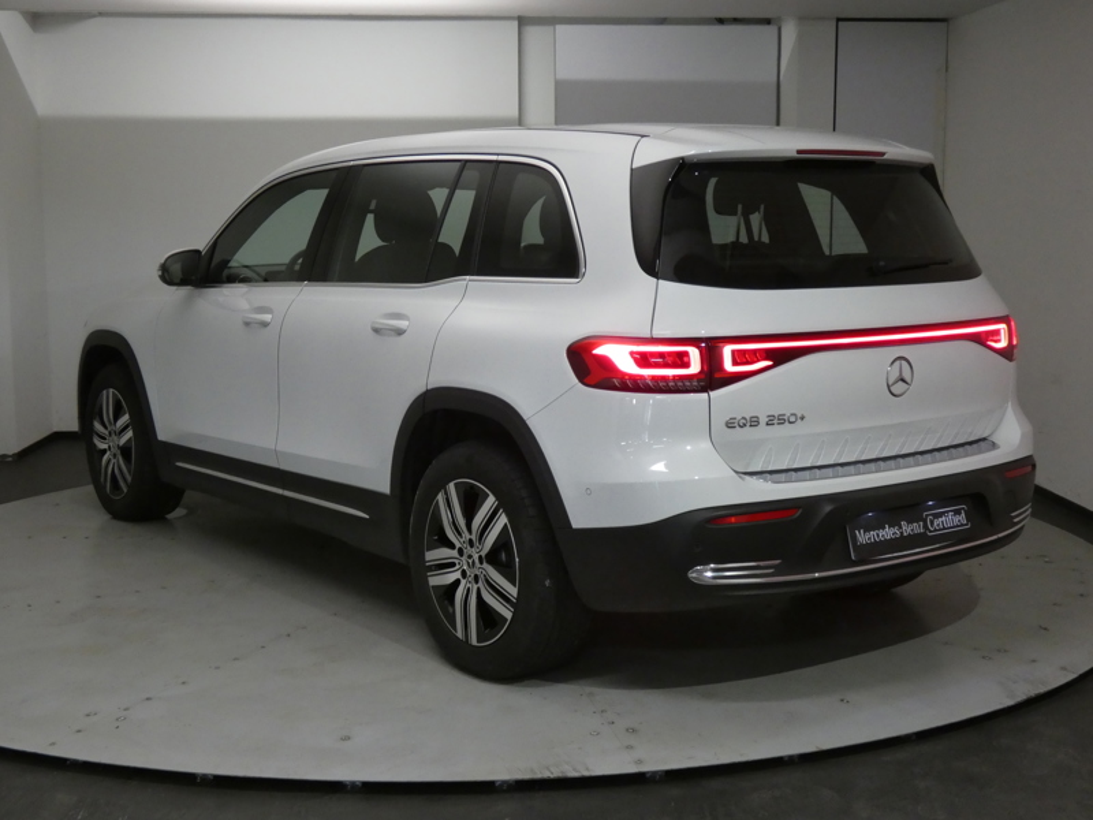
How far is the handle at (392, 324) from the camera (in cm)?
458.4
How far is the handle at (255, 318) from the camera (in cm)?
531.1
